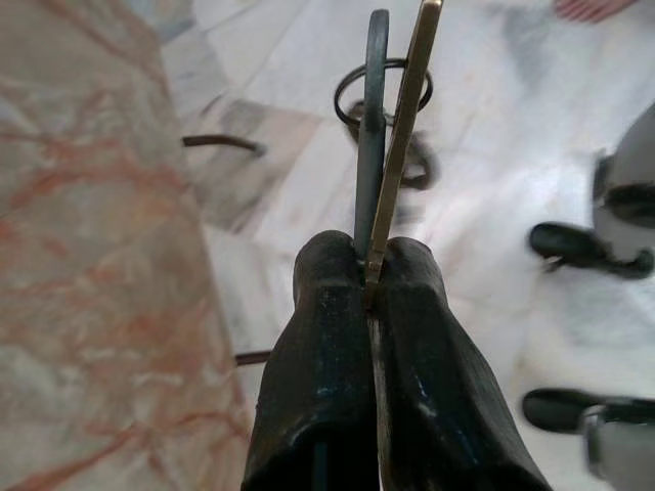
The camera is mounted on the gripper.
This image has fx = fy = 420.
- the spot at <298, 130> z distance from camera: 90.6 cm
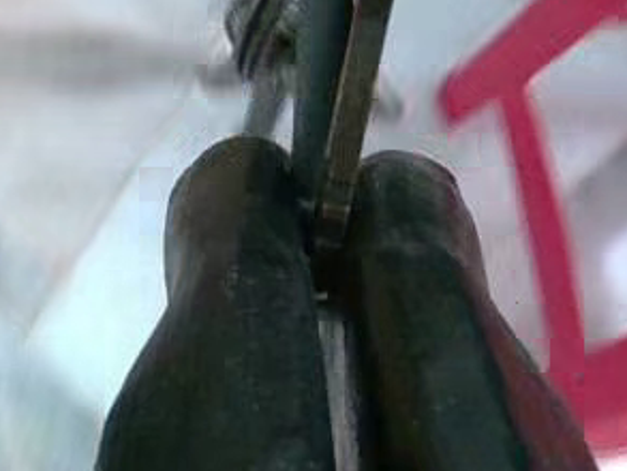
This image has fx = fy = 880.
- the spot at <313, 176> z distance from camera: 8.7 cm
